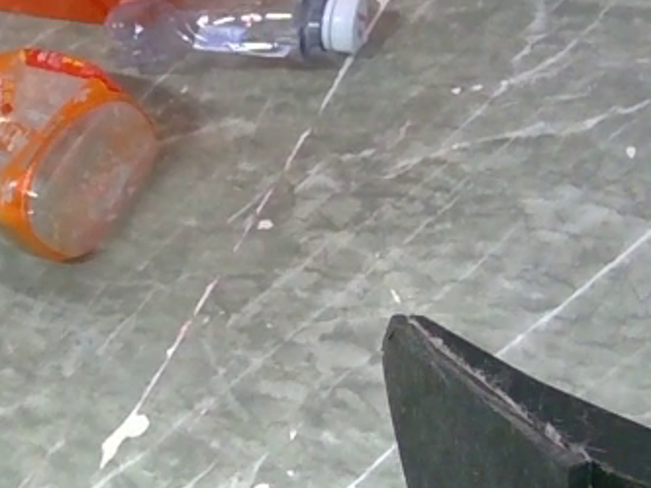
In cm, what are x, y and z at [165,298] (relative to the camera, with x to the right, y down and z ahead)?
(-8.8, 3.0, 45.9)

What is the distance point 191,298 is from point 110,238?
3.01 inches

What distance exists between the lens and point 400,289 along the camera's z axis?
0.416m

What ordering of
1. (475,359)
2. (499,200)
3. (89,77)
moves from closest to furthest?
(475,359), (499,200), (89,77)

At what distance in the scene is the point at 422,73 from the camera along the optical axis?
475 millimetres

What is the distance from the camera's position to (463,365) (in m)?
0.119

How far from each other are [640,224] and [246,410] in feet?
0.635

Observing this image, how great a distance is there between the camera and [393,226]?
1.423 feet

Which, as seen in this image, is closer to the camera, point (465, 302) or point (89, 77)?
point (465, 302)

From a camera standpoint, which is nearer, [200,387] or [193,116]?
[200,387]

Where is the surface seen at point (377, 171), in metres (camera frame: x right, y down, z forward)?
(0.025, -0.038, 0.453)

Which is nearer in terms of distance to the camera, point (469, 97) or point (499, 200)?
point (499, 200)

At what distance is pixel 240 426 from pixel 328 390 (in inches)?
1.81

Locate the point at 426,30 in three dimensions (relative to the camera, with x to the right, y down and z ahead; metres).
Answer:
(0.054, -0.120, 0.491)

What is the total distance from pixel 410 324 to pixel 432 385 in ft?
0.056

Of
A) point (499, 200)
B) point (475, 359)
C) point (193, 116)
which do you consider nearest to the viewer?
point (475, 359)

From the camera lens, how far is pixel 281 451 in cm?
39.4

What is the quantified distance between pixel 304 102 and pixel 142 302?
0.148 meters

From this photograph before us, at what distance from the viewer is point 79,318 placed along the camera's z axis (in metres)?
0.472

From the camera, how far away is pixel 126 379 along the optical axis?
0.441 meters

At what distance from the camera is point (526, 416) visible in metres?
0.100

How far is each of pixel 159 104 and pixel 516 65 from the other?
0.713 ft

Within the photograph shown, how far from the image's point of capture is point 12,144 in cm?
49.4
